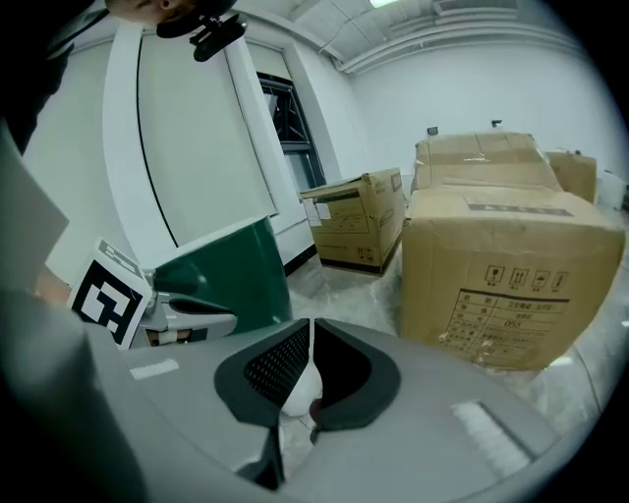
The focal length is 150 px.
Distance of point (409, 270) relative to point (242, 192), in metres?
The distance is about 1.086m.
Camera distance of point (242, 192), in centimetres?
The camera is 97.1cm from point (242, 192).
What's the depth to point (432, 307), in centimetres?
28.1cm.
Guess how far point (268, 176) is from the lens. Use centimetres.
Roughly 104.0cm from the viewpoint.
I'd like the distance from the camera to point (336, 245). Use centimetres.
That's 88.0cm.
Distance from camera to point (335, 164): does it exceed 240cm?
No.
